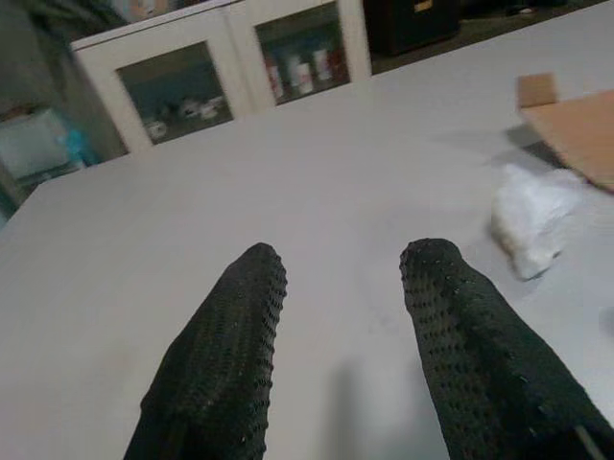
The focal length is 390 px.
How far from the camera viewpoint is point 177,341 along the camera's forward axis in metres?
0.068

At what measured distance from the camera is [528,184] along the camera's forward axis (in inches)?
9.72

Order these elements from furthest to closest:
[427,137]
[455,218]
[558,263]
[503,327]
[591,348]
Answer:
[427,137]
[455,218]
[558,263]
[591,348]
[503,327]

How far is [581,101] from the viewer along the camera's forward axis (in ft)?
1.168

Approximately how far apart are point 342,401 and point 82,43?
1.009m

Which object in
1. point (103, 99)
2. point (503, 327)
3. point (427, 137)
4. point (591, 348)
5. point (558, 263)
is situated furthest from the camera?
point (103, 99)

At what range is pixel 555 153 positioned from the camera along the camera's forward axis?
0.341 m

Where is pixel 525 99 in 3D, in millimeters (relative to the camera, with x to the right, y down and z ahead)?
(192, -116, 340)

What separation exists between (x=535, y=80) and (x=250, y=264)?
1.194 feet

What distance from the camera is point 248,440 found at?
0.064 metres

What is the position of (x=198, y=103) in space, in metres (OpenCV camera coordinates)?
(-0.299, -0.344, 1.045)

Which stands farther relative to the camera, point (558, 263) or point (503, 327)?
point (558, 263)

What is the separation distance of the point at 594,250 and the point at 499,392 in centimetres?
23.9

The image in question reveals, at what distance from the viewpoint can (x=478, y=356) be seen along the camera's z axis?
63 millimetres

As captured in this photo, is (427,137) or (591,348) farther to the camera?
(427,137)

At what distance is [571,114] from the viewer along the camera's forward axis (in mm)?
342

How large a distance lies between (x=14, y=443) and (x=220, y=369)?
0.262 m

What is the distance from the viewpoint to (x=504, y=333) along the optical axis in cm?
6.3

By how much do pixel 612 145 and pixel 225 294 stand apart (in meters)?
0.366

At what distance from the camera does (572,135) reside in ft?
1.056

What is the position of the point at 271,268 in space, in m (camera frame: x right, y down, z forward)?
(-0.008, 0.009, 0.087)

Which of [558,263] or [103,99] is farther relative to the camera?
[103,99]

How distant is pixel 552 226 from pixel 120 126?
3.308 ft
